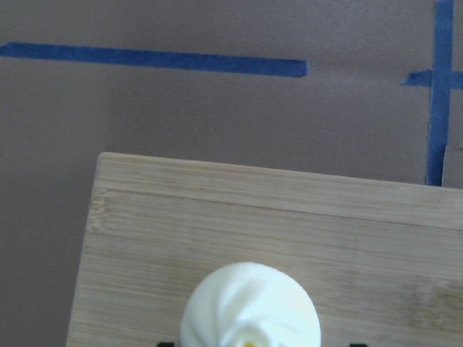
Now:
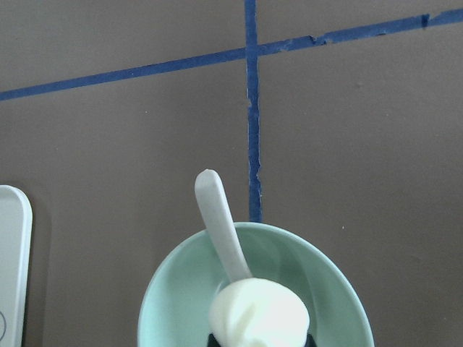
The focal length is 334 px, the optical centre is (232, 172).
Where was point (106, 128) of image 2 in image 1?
out of view
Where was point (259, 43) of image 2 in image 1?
out of view
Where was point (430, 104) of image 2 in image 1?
out of view
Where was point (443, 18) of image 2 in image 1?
[6, 51]
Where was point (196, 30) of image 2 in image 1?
out of view
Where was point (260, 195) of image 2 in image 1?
out of view
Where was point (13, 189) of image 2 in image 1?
out of view
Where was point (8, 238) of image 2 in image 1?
out of view
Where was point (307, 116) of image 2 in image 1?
out of view
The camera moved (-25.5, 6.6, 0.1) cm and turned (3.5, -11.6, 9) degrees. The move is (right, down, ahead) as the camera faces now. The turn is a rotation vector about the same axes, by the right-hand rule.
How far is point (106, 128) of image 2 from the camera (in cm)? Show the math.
Same point in image 1: out of view, so can't triangulate
Depth by eye ≈ 31.3 cm
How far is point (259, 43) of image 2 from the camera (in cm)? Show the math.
Same point in image 1: out of view, so can't triangulate
Depth by eye ≈ 27.7 cm
